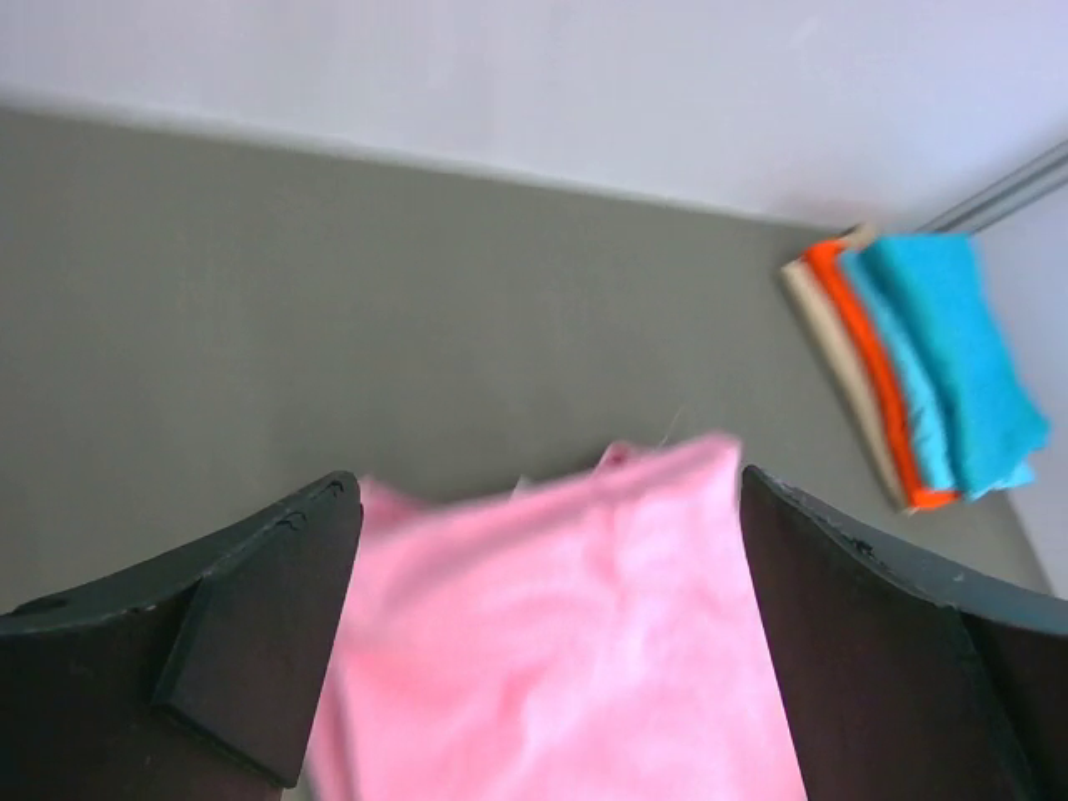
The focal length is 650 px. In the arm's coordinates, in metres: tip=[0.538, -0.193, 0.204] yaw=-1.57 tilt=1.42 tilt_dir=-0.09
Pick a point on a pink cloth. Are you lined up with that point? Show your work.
Pink cloth: pixel (554, 641)
Going straight down, the gripper lands at: (338, 618)
Error right in the image ≈ 0.101 m
Error up in the image ≈ -0.002 m
Image right, in the arm's axes = (cos(yaw), sin(yaw)) = (cos(-1.57), sin(-1.57)) = (0.001, -1.000)
Image up, in the arm's axes = (-sin(yaw), cos(yaw)) = (1.000, 0.001)
Move = error right × image right + error up × image up = 0.101 × (0.001, -1.000) + (-0.002) × (1.000, 0.001) = (-0.002, -0.101) m
Goal = tip + move = (0.538, -0.193) + (-0.002, -0.101) = (0.536, -0.294) m
Length of the move = √((-0.002)² + (-0.101)²) = 0.101 m
Lined up (within 0.02 m)? 0.101 ≥ 0.02, so no
